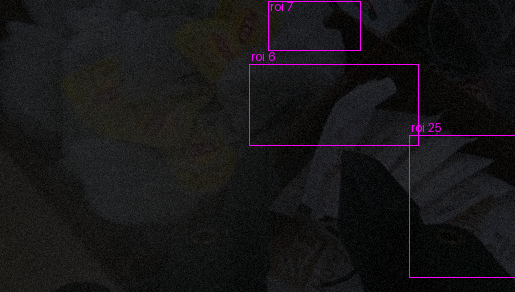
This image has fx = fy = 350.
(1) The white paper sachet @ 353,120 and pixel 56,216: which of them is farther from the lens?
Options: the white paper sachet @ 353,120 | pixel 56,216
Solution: pixel 56,216
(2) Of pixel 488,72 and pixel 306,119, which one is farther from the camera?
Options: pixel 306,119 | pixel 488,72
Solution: pixel 488,72
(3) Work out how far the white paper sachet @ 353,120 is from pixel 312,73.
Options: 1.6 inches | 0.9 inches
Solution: 0.9 inches
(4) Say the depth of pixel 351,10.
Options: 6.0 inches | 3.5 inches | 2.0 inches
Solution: 6.0 inches
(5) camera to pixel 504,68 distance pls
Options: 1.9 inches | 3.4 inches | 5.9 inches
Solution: 5.9 inches
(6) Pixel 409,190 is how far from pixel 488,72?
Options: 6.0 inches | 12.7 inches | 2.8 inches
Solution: 2.8 inches
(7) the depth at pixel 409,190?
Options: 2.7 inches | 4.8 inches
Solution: 4.8 inches
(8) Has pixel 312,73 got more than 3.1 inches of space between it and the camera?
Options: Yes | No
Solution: Yes
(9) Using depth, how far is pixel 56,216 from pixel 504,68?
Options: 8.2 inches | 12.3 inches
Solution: 8.2 inches
